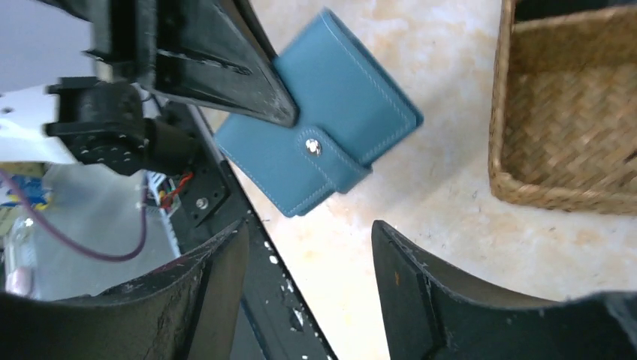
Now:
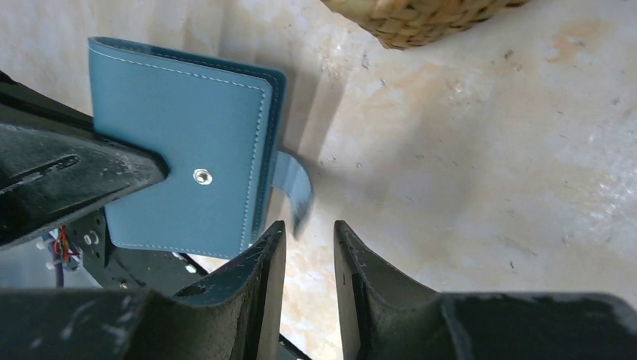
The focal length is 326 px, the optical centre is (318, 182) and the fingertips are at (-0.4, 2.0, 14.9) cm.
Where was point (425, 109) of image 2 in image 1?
[498, 234]
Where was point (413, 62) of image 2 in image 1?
[501, 208]
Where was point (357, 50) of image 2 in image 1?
[473, 187]
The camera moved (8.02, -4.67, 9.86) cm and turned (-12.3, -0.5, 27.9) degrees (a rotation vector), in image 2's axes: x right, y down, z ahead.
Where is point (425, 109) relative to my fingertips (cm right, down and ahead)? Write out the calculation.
Match in image 1: (498, 234)
Lens distortion: small
With the camera's turn undone = (498, 234) rotated by (12.3, 0.5, -27.9) degrees = (491, 74)
Parallax in x = 491 - 425 = 66 px
Pixels from centre = 491 - 318 = 173 px
Depth = (focal length * move right - pixels from centre * move ahead) / parallax = (326 * 8.02 - 173 * 9.86) / 66 = (2614.52 - 1705.78) / 66 = 908.74 / 66 = 13.8 cm
Right of the camera = (x - centre x) * depth / focal length = (425 - 318) * 13.8 / 326 = 4.5 cm
Down from the camera = (y - centre y) * depth / focal length = (109 - 182) * 13.8 / 326 = -3.1 cm
From the fingertips = (right, down, depth) - fingertips = (4.5, -3.1, 13.8) - (-0.4, 2.0, 14.9) = (4.9, -5.1, -1.1) cm
Would the fingertips close on that exact spot? no
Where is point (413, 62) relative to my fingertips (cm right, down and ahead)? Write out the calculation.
Match in image 1: (501, 208)
Lens distortion: small
With the camera's turn undone = (501, 208) rotated by (12.3, 0.5, -27.9) degrees = (485, 47)
Parallax in x = 485 - 413 = 72 px
Pixels from centre = 485 - 318 = 167 px
Depth = (focal length * move right - pixels from centre * move ahead) / parallax = (326 * 8.02 - 167 * 9.86) / 72 = (2614.52 - 1646.62) / 72 = 967.9 / 72 = 13.4 cm
Right of the camera = (x - centre x) * depth / focal length = (413 - 318) * 13.4 / 326 = 3.9 cm
Down from the camera = (y - centre y) * depth / focal length = (62 - 182) * 13.4 / 326 = -4.9 cm
From the fingertips = (right, down, depth) - fingertips = (3.9, -4.9, 13.4) - (-0.4, 2.0, 14.9) = (4.3, -6.9, -1.5) cm
Would the fingertips close on that exact spot? no
